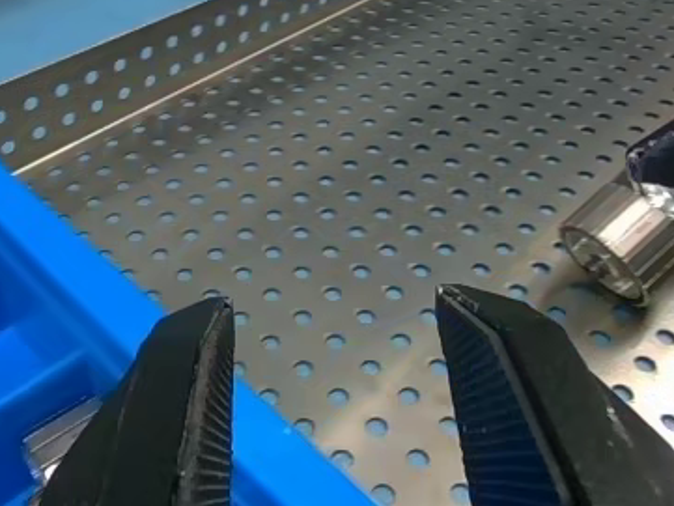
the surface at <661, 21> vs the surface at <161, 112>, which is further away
surface at <661, 21>
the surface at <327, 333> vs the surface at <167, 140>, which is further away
surface at <167, 140>
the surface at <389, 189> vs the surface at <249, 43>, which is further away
surface at <249, 43>
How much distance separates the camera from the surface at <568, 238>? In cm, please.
26.1
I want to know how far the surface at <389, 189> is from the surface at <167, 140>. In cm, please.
9.9
